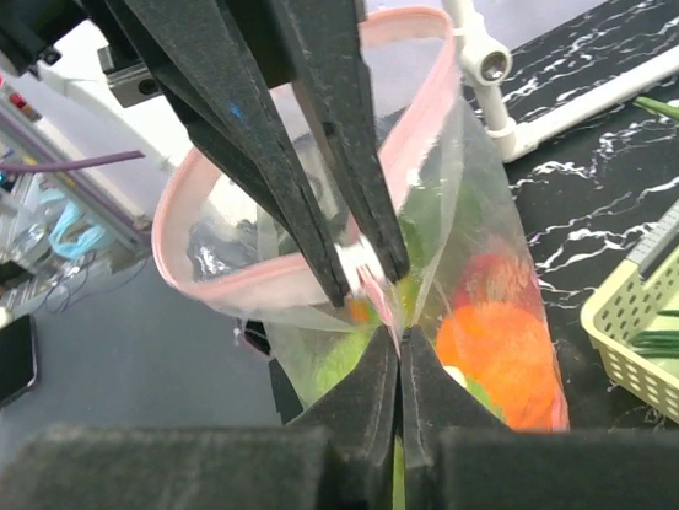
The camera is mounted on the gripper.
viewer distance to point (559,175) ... 552 mm
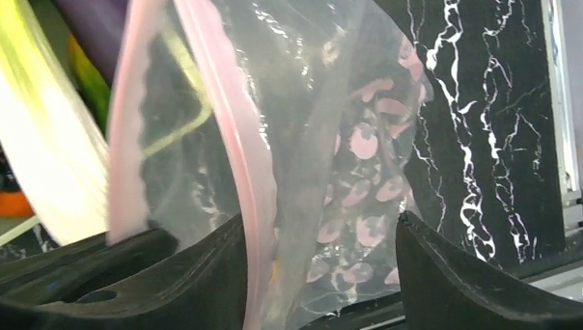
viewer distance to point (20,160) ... 244 mm
